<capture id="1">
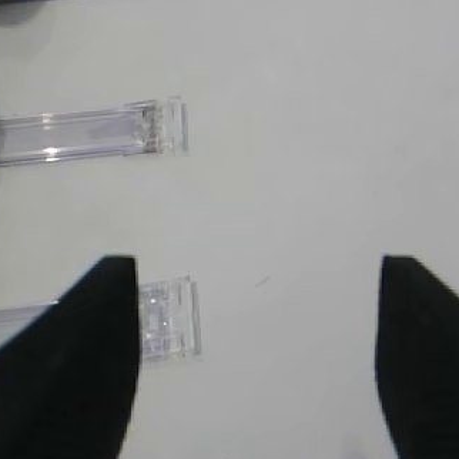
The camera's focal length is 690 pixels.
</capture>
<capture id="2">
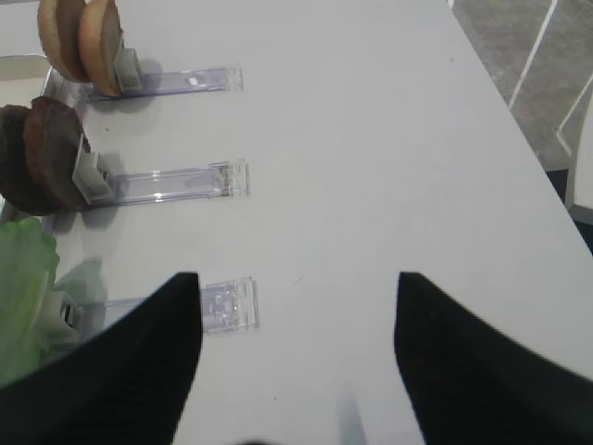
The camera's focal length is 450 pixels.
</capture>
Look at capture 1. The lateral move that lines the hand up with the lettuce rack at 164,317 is 4.5 centimetres to the left.
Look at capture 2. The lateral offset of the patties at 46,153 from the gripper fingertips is 18.2 centimetres to the left.
